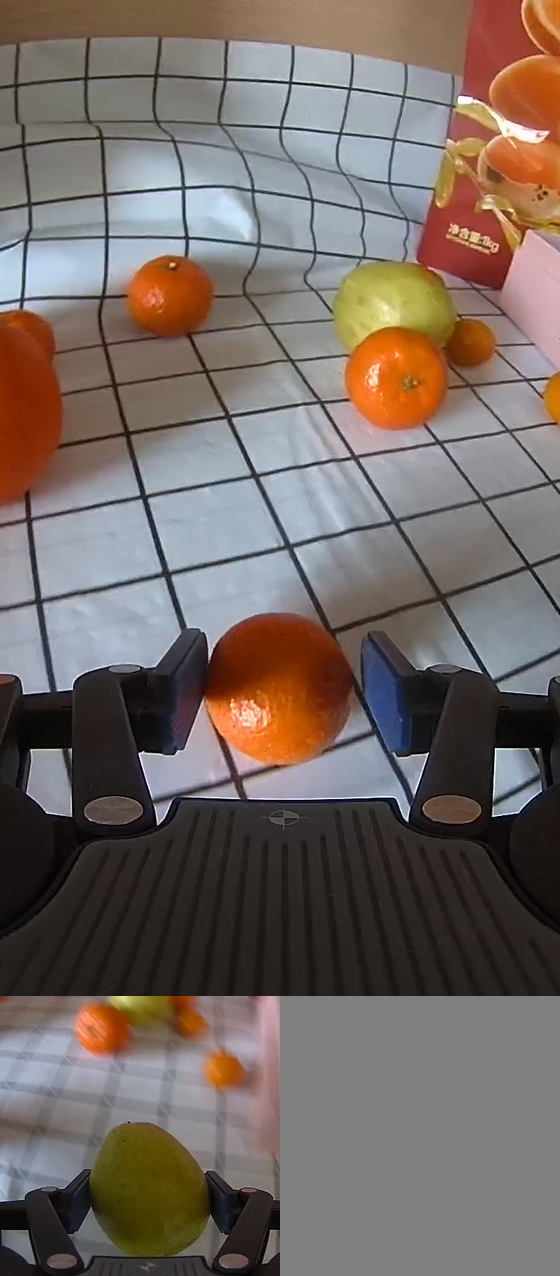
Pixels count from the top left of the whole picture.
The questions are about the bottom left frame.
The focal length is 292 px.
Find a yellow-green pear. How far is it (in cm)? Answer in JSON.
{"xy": [148, 1188], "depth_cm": 10.2}
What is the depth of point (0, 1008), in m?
0.32
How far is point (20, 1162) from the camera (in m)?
0.20
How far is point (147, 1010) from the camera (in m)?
0.26
